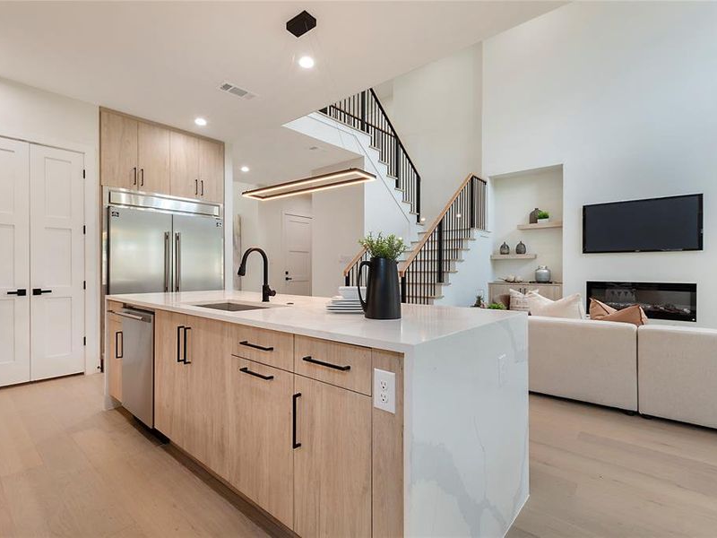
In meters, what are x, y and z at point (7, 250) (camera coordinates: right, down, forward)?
(-3.20, -0.17, 3.31)

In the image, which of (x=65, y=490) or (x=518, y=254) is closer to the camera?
(x=65, y=490)

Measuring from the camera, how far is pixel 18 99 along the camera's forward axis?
134 inches

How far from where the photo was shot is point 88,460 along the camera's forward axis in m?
2.12

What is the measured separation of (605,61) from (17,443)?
8.30 metres

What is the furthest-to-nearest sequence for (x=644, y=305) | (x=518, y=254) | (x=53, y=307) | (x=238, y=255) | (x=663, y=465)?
(x=238, y=255) → (x=518, y=254) → (x=644, y=305) → (x=53, y=307) → (x=663, y=465)

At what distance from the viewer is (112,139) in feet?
13.1

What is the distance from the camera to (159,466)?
6.81 ft

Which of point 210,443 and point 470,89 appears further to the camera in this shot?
point 470,89

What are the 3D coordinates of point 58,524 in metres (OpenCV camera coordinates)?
(-1.31, 1.11, 1.59)

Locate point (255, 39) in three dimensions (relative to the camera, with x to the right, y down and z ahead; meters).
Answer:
(-0.78, -1.74, 2.85)

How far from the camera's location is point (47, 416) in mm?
2724

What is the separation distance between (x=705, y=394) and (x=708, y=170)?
13.7 feet

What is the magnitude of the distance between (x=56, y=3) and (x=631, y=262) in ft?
23.6

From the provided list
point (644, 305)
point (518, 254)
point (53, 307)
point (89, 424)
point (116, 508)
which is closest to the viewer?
point (116, 508)

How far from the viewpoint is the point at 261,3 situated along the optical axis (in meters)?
2.45

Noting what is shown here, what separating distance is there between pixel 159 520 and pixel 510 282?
252 inches

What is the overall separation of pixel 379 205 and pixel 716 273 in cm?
462

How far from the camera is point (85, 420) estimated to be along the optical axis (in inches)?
105

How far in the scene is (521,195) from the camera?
23.4 ft

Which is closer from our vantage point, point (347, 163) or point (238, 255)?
point (347, 163)

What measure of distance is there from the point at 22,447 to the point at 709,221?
7.60 metres

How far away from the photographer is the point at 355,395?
121cm
